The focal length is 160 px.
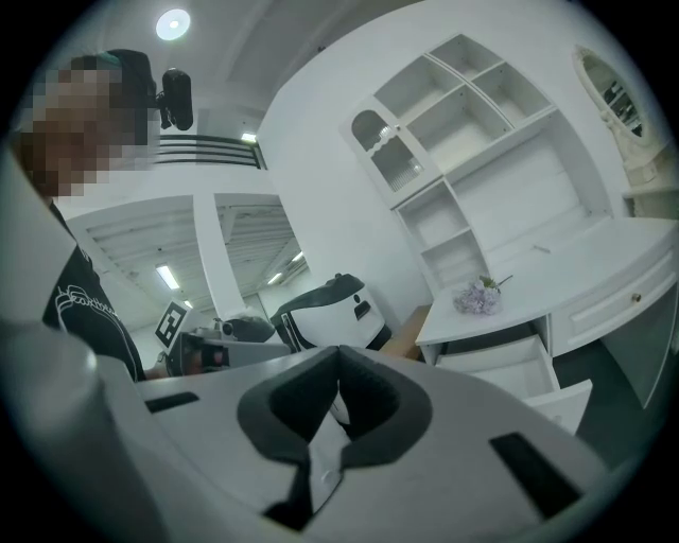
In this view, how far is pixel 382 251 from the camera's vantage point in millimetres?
1124

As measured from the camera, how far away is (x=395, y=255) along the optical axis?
3.485 ft

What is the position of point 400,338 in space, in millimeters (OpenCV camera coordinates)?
(289, 323, 694)

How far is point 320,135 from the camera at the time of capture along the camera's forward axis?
4.035 feet

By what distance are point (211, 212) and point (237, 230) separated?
1.366 m

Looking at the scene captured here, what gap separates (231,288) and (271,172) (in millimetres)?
1690

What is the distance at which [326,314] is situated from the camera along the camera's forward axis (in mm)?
809

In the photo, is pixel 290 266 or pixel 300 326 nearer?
pixel 300 326

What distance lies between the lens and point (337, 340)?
0.783 meters

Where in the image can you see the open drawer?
[519,374]

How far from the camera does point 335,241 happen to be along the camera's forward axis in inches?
55.55

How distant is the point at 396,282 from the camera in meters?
1.099

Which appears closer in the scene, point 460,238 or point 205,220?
point 460,238

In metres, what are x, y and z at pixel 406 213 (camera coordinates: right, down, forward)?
(0.407, -0.339, 0.891)

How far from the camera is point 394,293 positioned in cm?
112.7

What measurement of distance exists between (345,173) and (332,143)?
1.088 ft

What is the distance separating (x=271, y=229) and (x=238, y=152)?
61.11 inches

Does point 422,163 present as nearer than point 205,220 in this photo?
Yes
